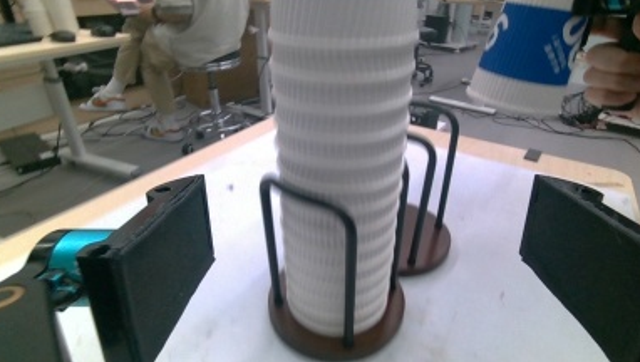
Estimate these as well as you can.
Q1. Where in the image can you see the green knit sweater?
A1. green knit sweater not visible

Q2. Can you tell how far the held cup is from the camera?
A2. 26.5 cm

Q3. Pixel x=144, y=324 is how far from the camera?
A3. 6.9 cm

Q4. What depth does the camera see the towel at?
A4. no towel in this image

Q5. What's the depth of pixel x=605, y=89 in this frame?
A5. 31.8 cm

